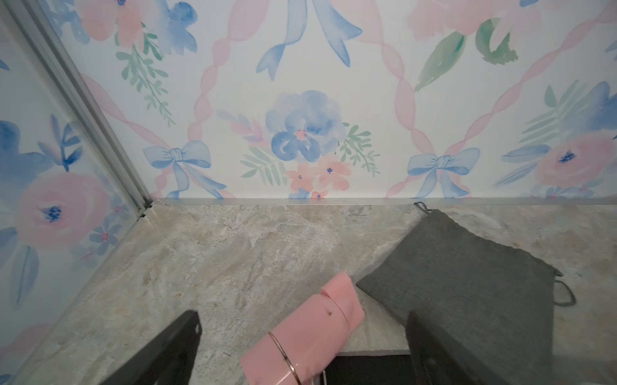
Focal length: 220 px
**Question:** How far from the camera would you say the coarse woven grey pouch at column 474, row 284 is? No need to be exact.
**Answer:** approximately 33 cm

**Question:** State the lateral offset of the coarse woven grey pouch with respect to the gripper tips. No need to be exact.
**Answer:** right by 26 cm

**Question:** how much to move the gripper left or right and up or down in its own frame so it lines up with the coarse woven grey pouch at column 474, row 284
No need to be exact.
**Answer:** right by 26 cm, down by 17 cm

